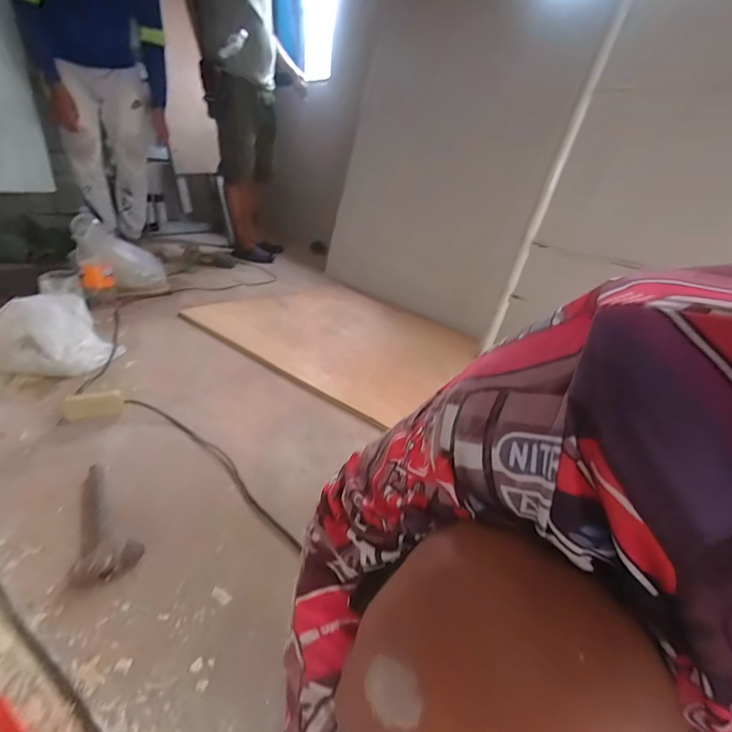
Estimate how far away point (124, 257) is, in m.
1.446
